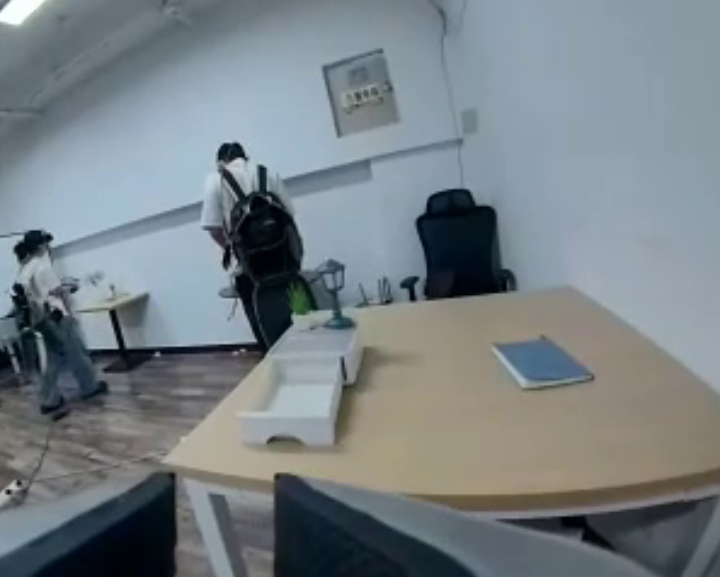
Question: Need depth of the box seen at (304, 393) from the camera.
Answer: ~2.6 ft

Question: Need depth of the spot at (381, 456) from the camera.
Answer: ~1.9 ft

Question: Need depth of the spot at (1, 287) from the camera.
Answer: ~8.6 ft

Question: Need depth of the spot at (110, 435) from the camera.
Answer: ~6.3 ft

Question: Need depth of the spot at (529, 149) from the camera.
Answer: ~5.2 ft

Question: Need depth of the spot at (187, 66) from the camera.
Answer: ~8.6 ft

